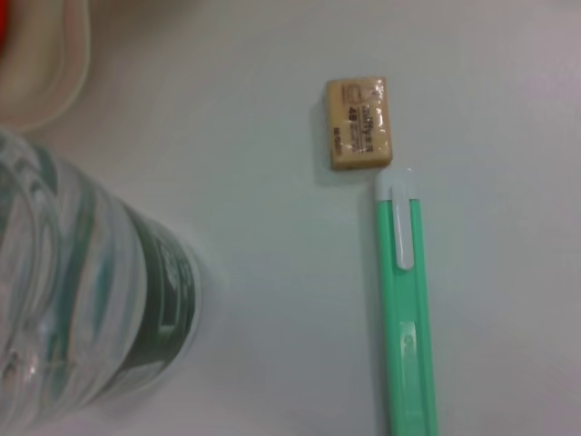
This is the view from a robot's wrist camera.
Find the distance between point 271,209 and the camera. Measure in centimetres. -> 21.3
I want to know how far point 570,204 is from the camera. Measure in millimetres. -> 208
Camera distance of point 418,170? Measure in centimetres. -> 21.3
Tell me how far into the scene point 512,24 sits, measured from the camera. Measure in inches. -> 8.8
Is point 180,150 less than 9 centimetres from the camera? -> No
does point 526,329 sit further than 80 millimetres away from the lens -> Yes
